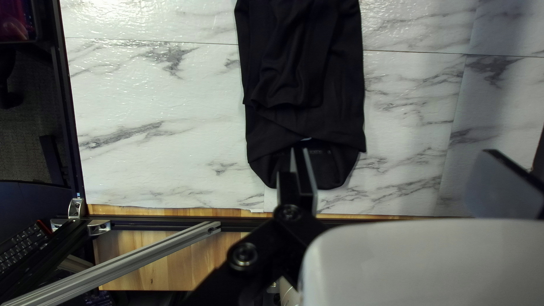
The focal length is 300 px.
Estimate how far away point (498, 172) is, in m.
0.13
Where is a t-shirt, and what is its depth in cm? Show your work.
Location: (306, 121)
Endpoints: (244, 96), (364, 91)
Size in the image = √((364 - 244)² + (96 - 91)²) = 120 px
Actual size ≈ 18.7 cm
Depth = focal length × actual size / size in the image = 300 × 18.7 / 120 = 46.8 cm
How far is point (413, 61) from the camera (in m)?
0.47
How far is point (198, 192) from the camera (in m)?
0.51
